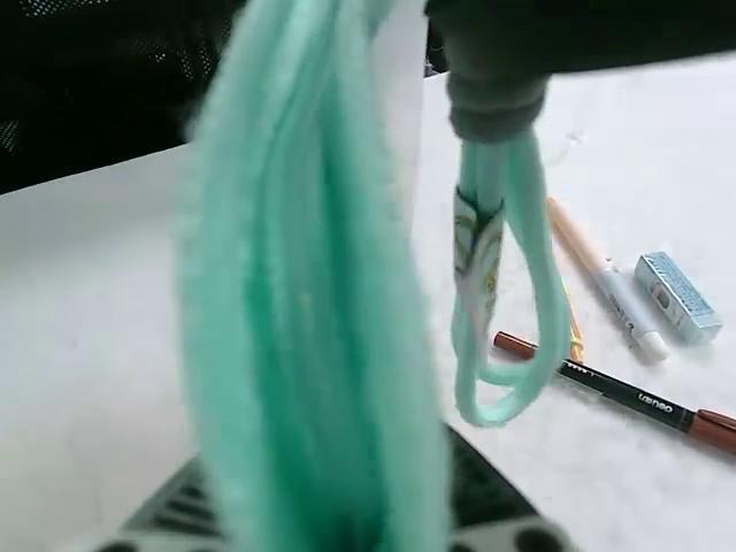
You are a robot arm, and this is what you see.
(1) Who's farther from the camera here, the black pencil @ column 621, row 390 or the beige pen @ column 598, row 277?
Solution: beige pen
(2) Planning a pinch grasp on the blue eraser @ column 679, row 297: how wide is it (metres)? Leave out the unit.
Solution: 0.022
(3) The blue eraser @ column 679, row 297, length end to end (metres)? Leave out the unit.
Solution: 0.061
